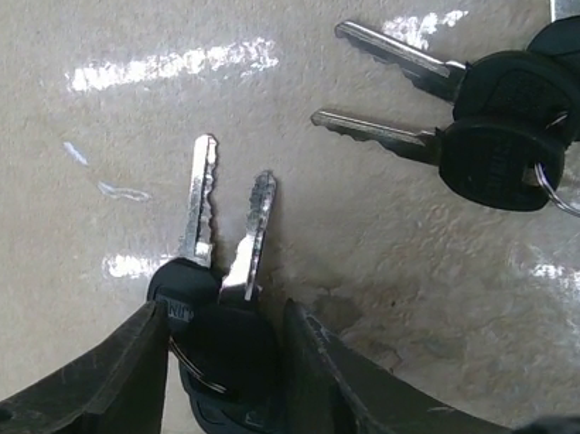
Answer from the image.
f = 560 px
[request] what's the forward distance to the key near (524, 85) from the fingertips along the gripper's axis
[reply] 0.009 m
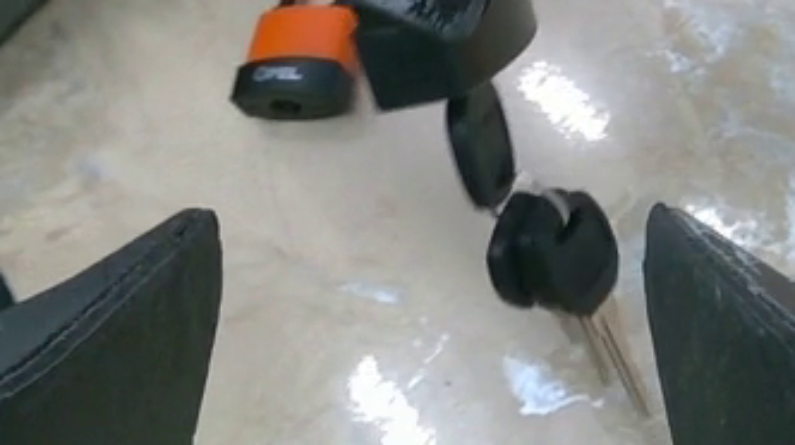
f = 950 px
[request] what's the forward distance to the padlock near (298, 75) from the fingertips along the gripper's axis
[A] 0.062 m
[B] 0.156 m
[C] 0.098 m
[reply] B
